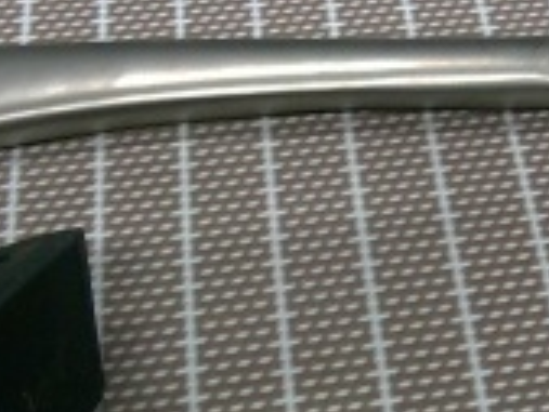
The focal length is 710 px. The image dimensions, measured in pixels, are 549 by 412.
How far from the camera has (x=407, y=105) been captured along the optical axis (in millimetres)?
108

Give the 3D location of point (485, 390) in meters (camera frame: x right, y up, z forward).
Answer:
(0.028, -0.025, 0.090)

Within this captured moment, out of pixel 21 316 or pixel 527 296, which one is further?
pixel 527 296

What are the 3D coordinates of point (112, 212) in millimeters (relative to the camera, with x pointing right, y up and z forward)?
(-23, -1, 108)

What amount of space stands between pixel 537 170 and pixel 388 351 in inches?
1.44

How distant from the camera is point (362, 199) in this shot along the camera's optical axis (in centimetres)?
10.4

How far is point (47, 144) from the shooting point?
0.11 meters

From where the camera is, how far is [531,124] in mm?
106

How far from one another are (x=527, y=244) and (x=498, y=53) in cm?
3.0

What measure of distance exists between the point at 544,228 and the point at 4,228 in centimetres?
7.9

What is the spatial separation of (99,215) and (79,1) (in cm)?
4.1

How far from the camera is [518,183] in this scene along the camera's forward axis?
10.3 cm

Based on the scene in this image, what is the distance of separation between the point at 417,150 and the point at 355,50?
1.8cm

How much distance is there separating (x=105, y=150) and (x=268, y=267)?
3.2 centimetres

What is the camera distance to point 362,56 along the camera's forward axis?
10.7 cm

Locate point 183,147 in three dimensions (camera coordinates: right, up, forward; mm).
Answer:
(-13, 9, 111)

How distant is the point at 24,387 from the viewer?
73 mm

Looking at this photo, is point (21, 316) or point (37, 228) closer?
point (21, 316)

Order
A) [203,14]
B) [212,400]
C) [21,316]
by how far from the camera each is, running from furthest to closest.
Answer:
1. [203,14]
2. [212,400]
3. [21,316]

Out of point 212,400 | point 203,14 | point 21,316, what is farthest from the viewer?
point 203,14

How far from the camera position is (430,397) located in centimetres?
9.1

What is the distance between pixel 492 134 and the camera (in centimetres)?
10.6
